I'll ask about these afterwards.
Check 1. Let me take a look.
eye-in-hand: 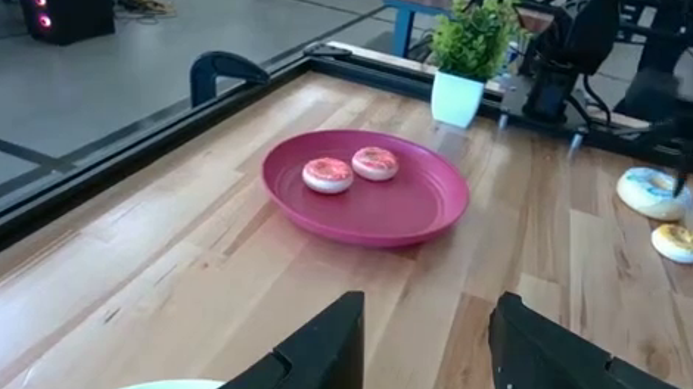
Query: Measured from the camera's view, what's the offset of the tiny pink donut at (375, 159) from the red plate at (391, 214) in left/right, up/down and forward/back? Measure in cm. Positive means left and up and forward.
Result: 1.7, 5.9, 4.8
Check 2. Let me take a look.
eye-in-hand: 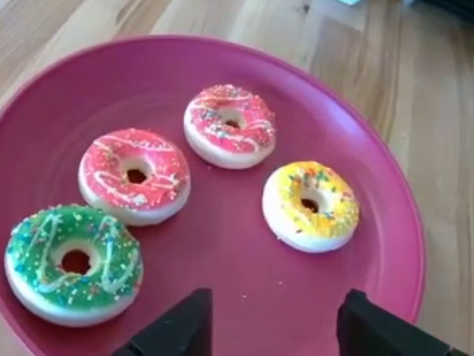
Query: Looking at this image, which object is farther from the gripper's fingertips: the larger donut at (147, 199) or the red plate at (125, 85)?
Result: red plate
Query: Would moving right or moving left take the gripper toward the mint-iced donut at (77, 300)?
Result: left
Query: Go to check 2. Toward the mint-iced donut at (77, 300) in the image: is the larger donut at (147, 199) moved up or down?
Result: down
